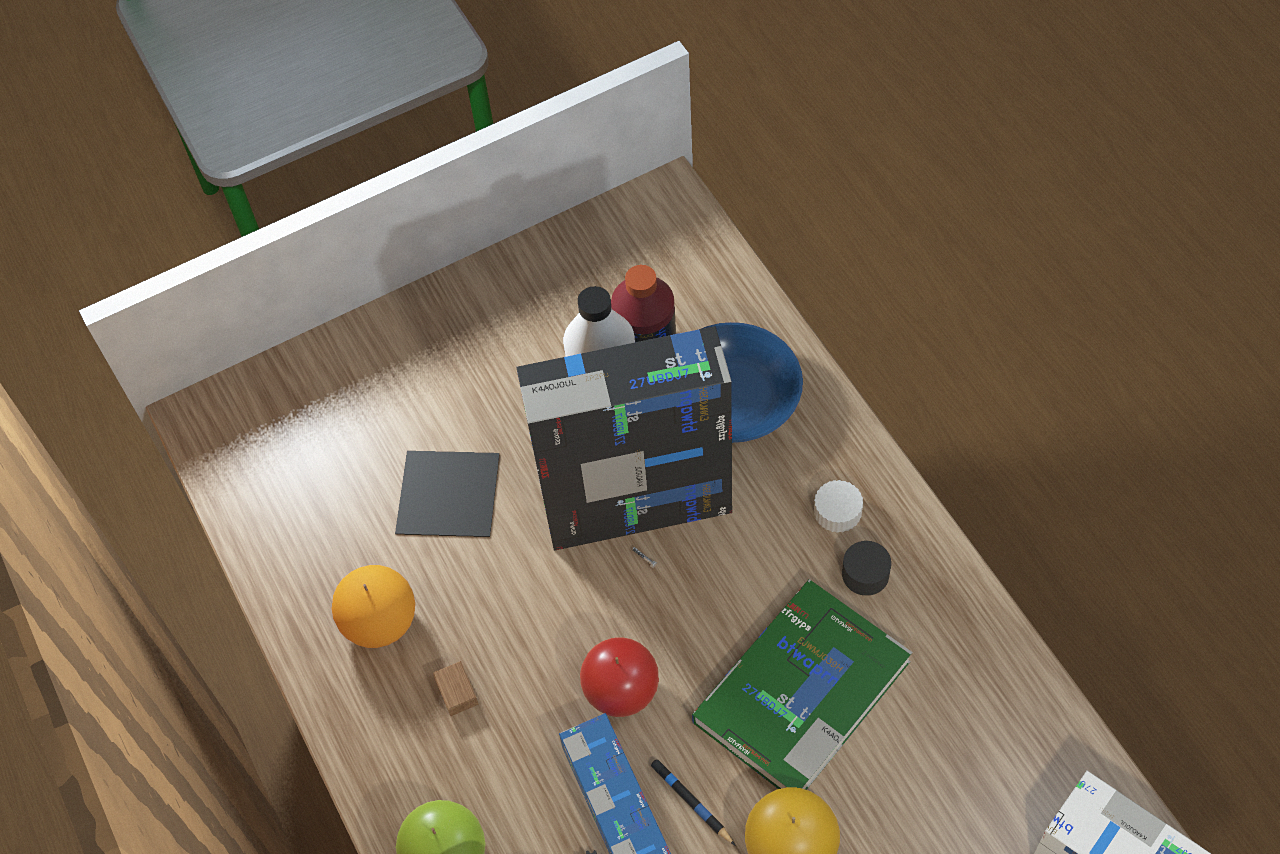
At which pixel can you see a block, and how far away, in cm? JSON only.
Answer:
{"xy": [455, 688], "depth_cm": 158.1}

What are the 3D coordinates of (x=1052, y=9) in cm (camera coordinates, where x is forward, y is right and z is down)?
(308.2, 73.1, -74.0)

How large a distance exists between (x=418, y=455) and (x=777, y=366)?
0.369 m

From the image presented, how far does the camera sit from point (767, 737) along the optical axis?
5.046ft

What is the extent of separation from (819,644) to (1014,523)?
106.3 centimetres

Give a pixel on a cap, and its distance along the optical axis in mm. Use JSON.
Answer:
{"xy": [838, 506], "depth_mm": 1654}

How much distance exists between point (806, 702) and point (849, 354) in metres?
1.247

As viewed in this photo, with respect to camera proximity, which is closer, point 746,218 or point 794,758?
point 794,758

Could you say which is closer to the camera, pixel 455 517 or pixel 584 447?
pixel 584 447

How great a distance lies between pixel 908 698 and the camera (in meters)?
1.573

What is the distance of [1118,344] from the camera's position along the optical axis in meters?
2.718

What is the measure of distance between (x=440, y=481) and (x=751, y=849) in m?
0.487

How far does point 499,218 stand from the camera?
1.829 m

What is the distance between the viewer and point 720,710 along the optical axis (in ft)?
5.095

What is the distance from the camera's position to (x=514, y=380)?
1768 mm

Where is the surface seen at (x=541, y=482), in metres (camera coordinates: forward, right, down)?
(1.550, -0.088, 0.049)

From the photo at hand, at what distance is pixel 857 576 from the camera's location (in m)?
1.609

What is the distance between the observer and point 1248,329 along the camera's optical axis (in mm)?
2721

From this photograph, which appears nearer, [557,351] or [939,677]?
[939,677]
